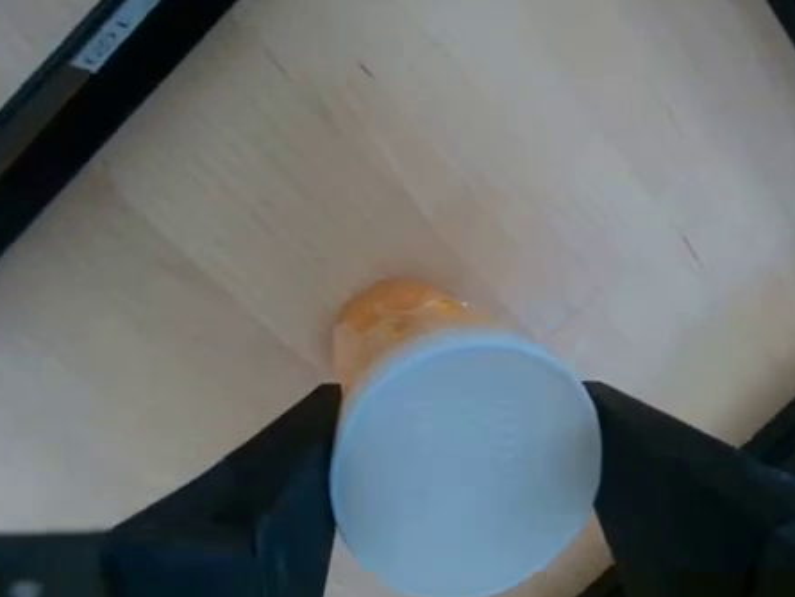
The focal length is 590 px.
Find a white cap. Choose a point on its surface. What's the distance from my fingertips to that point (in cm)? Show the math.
Where the fingertips would meet: pixel (457, 421), depth ≈ 10.9 cm
White cap: pixel (468, 444), depth ≈ 8.9 cm
Ahead = object depth − fingertip depth = 8.9 − 10.9 = -2.0 cm
Right of the fingertips ≈ 0.0 cm
Down from the fingertips ≈ 0.0 cm
Distance = √(ahead² + right² + down²) = √((-2.0)² + 0.0² + 0.0²) = 2.0 cm
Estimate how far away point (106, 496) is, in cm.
15.4
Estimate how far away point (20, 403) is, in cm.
14.4
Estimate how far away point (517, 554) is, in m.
0.093
